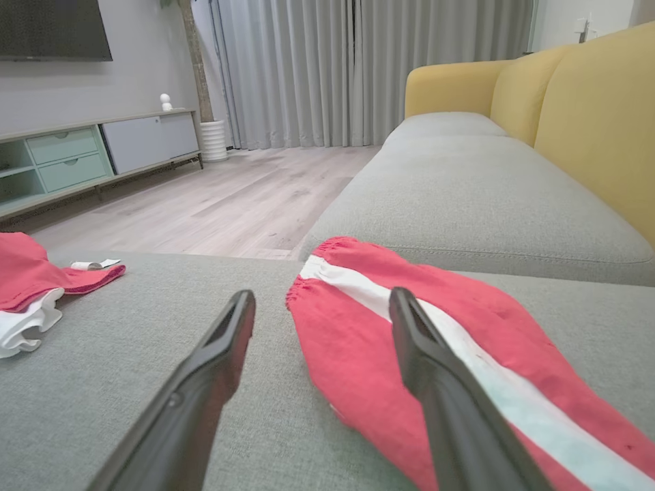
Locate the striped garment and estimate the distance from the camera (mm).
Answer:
(352, 354), 181 mm

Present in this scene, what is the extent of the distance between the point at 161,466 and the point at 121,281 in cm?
39.0

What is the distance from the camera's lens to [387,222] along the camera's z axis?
581 mm

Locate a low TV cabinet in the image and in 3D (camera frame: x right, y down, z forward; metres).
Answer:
(52, 157), at (-1.522, -0.491, 1.817)

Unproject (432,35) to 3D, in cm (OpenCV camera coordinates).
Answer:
(92.9, -186.9, 313.1)

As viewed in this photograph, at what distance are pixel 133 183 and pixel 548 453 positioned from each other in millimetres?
3102

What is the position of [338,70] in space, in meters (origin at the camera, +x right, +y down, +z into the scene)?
(0.107, -1.728, 3.462)

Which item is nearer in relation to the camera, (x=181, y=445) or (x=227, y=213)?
(x=181, y=445)

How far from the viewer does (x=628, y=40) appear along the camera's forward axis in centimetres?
77.6

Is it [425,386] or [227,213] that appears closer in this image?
[425,386]

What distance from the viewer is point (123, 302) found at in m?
0.333

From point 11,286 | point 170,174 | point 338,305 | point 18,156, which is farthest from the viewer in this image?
point 170,174

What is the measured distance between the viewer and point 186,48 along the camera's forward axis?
3.236 meters

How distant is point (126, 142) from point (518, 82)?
90.84 inches

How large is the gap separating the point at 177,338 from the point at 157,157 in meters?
2.625

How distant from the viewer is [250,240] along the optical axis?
1.455 metres

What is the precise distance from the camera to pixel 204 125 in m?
3.126

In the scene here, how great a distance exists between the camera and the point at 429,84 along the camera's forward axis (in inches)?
98.51

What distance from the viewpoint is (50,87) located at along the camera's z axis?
6.769 ft
